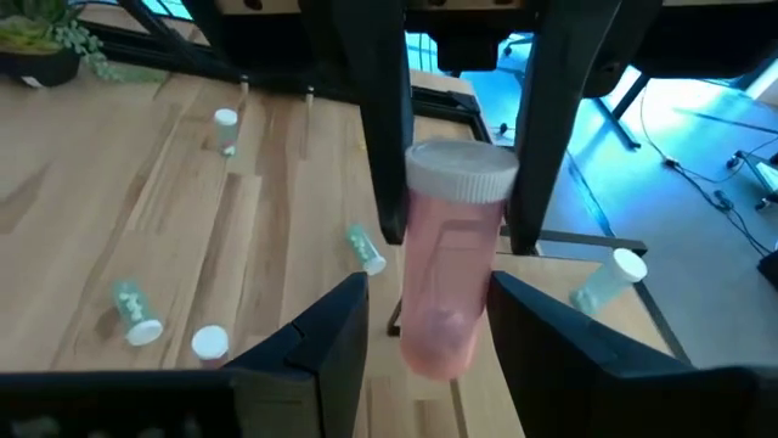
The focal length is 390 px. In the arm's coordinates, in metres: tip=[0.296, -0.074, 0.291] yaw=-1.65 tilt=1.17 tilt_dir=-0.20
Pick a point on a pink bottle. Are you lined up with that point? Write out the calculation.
Pink bottle: pixel (449, 268)
Where the gripper would land if it went straight down: (434, 286)
Offset right in the image ≈ -0.001 m
Offset up in the image ≈ -0.003 m
Image right, in the arm's axes = (cos(yaw), sin(yaw)) = (cos(-1.65), sin(-1.65)) = (-0.079, -0.997)
Image up, in the arm's axes = (-sin(yaw), cos(yaw)) = (0.997, -0.079)
Move = offset right × image right + offset up × image up = -0.001 × (-0.079, -0.997) + (-0.003) × (0.997, -0.079) = (-0.003, 0.001) m
New position = tip + move = (0.296, -0.074) + (-0.003, 0.001) = (0.293, -0.073) m
Distance to move = √((-0.003)² + 0.001²) = 0.003 m
Lined up (within 0.02 m)? 0.003 < 0.02, so yes
